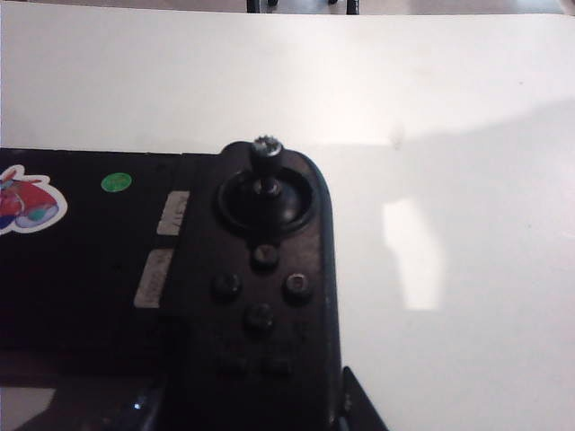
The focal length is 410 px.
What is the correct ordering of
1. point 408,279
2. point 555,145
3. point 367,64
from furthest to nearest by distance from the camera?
point 367,64
point 555,145
point 408,279

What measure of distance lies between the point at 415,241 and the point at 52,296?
13.0cm

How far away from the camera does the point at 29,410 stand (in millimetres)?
127

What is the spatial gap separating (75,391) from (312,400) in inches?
3.41

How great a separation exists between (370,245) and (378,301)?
2.4 cm

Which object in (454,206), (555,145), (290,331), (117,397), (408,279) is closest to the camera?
(290,331)

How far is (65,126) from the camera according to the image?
205 mm

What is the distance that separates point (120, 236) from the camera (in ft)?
0.430

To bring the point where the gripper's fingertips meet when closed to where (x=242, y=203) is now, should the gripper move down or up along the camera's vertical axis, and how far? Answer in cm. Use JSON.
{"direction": "up", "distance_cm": 4.0}

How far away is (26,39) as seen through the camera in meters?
0.249

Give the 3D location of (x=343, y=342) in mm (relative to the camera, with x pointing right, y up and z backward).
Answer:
(18, -45, -143)

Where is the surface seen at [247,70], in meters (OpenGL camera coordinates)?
(-0.026, 0.083, -0.235)

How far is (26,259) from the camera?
0.126 meters

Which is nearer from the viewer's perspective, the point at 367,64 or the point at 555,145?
the point at 555,145

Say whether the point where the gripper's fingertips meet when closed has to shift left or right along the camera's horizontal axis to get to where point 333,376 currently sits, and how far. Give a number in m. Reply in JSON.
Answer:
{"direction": "right", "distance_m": 0.018}

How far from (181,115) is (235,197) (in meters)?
0.105

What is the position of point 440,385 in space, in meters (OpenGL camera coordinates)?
(0.049, -0.056, -0.135)

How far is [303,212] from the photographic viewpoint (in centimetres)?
12.2

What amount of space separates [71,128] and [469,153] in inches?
7.70

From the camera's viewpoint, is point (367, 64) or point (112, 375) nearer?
point (112, 375)

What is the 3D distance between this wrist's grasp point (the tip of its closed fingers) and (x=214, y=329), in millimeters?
14

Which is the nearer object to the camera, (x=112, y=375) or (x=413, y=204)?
(x=112, y=375)

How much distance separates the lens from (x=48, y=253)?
4.99 inches

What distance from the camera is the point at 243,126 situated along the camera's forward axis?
20.7cm

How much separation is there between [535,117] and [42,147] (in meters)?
0.248

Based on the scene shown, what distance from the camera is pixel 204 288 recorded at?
108mm

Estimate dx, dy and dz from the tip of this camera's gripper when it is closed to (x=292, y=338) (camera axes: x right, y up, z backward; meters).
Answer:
(0.009, 0.007, -0.002)
